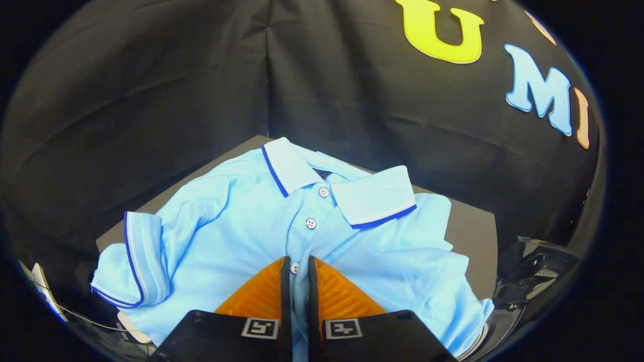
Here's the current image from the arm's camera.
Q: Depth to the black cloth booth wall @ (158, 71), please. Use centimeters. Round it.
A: 38 cm
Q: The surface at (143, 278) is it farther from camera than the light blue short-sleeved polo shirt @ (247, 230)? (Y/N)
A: N
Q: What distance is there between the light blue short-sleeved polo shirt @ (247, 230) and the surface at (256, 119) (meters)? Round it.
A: 0.71 m
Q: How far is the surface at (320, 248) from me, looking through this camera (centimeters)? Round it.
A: 15 cm
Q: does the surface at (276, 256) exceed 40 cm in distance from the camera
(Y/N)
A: N
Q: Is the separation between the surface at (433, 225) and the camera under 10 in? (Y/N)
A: Y
